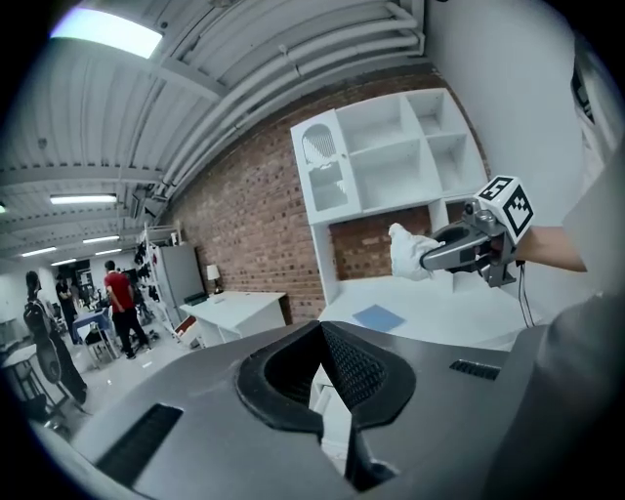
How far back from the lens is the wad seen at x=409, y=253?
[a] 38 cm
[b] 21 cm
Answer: b
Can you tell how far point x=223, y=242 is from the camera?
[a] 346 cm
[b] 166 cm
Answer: b
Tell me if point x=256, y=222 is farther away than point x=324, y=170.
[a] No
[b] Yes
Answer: b
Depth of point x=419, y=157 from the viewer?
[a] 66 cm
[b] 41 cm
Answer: a
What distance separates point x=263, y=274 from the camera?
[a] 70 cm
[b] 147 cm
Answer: b
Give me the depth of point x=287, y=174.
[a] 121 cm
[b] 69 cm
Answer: a
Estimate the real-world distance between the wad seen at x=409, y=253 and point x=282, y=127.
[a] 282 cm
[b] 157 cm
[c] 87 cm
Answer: b
